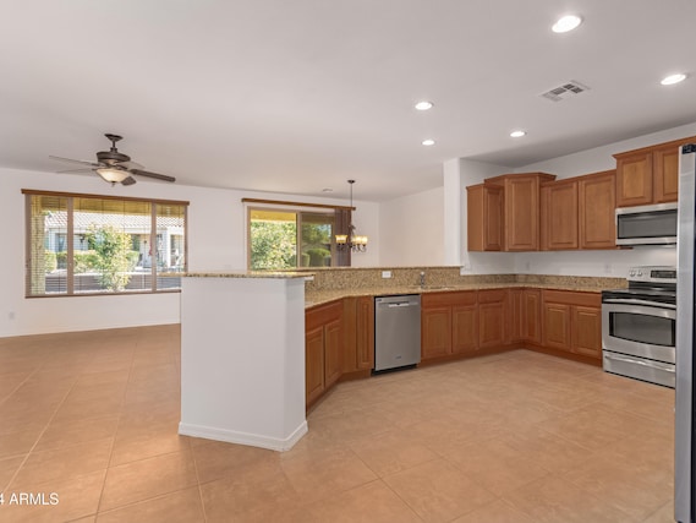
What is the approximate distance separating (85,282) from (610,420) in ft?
25.2

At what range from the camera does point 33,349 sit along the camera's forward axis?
5.30m

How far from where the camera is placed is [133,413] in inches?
124

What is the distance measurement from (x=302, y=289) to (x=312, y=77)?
66.4 inches

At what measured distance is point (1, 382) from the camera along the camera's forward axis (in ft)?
12.9

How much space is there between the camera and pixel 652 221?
12.3 ft

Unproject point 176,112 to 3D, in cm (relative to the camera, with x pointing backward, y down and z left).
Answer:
(-373, -147, 168)

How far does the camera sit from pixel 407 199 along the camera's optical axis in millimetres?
8607

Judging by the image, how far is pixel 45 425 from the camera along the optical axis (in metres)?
2.91

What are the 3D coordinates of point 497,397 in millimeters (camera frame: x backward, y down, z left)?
(-3337, 1240, -1368)

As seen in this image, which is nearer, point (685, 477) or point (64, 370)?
point (685, 477)

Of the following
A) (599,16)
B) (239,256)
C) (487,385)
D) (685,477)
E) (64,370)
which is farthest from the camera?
(239,256)

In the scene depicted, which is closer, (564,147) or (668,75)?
(668,75)

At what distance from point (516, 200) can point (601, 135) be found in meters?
1.21

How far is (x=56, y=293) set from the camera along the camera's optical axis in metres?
6.46

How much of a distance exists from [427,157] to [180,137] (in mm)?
3268

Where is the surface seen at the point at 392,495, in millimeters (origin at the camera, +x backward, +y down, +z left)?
(-1977, 1250, -239)

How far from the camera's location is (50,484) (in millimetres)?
2156

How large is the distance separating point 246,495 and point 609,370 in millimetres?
3908

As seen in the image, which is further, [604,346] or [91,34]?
[604,346]

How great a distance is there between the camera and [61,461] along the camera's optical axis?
241cm

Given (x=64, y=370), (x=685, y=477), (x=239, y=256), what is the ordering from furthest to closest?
(x=239, y=256)
(x=64, y=370)
(x=685, y=477)

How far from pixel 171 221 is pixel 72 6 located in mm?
5431
